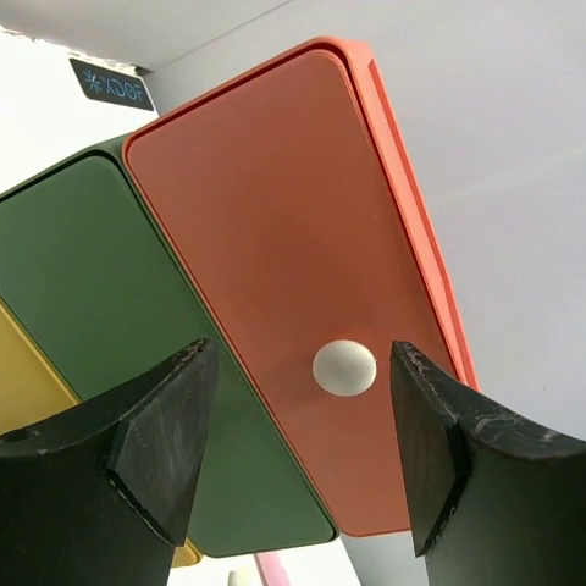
How far should you strafe to line up with the round white knob at [343, 365]?
=> Roughly 13 mm to the right.
